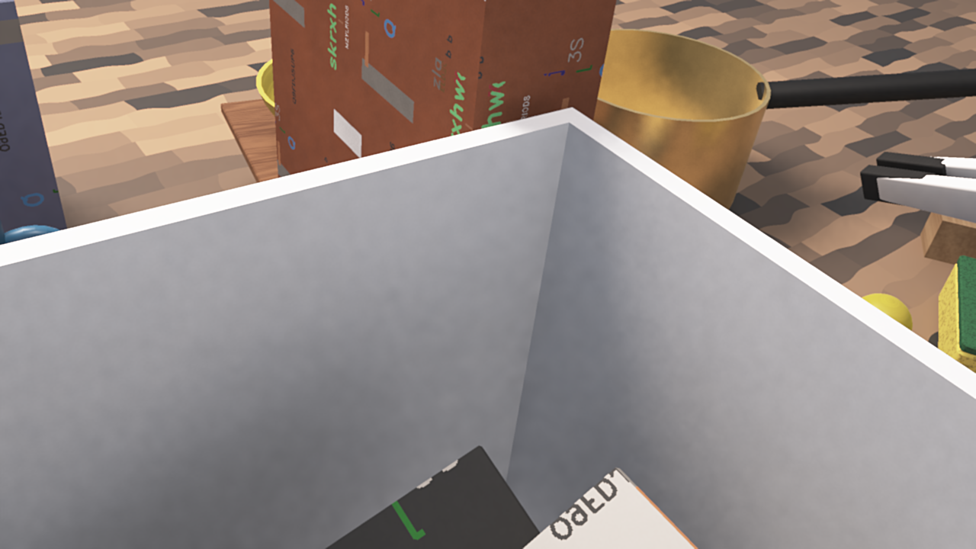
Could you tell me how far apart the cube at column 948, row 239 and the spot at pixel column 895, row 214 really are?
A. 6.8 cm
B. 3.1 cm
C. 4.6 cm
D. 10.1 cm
A
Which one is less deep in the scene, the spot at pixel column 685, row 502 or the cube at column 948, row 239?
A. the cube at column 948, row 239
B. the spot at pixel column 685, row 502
B
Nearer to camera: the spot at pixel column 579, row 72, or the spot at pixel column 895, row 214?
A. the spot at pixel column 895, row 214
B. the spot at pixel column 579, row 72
B
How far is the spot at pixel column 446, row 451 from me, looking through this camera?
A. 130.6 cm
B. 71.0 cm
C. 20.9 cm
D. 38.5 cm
D
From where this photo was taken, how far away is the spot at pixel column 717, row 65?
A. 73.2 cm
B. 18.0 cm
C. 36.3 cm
A
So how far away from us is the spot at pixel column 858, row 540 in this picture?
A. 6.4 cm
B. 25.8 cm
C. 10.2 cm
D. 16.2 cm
B
